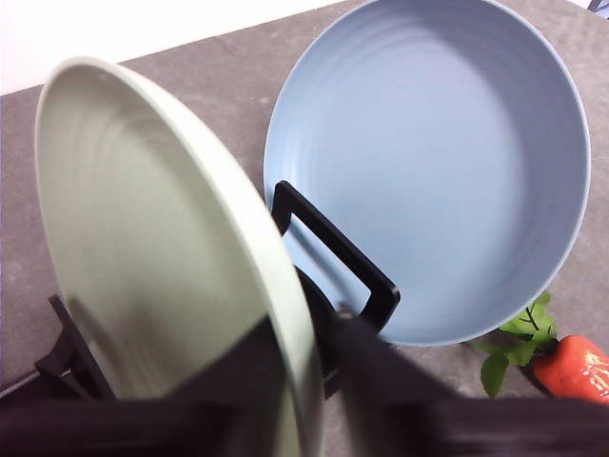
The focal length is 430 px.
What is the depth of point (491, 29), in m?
0.222
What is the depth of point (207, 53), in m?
0.519
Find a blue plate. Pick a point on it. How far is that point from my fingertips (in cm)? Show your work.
Where the fingertips would meet: pixel (311, 316), depth: about 13.3 cm
Blue plate: pixel (438, 171), depth: about 26.3 cm
Ahead = object depth - fingertip depth = 26.3 - 13.3 = 13.0 cm
Right of the fingertips: about 7.7 cm
Down from the fingertips: about -6.2 cm
Distance = sqrt(ahead^2 + right^2 + down^2) = sqrt(13.0^2 + 7.7^2 + (-6.2)^2) = 16.3 cm
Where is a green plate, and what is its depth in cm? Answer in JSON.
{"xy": [153, 258], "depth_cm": 18.3}
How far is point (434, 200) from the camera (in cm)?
26.4
